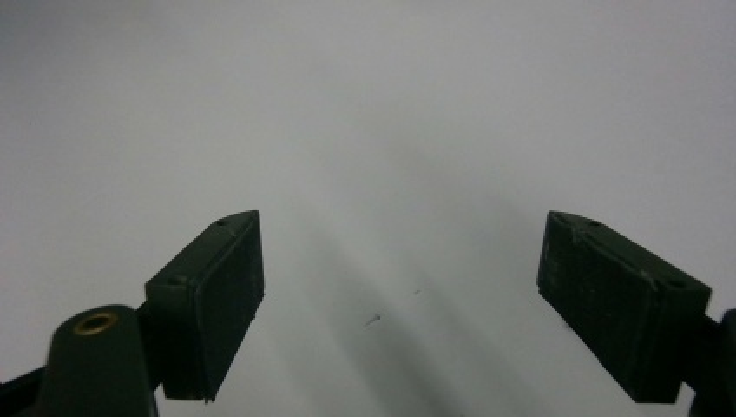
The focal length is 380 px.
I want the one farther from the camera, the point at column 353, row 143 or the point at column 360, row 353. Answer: the point at column 353, row 143
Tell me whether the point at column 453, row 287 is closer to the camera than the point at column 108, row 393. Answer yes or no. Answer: no
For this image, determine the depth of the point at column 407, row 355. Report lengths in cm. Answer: 13.0 centimeters
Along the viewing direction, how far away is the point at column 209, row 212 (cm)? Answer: 16.0 centimeters
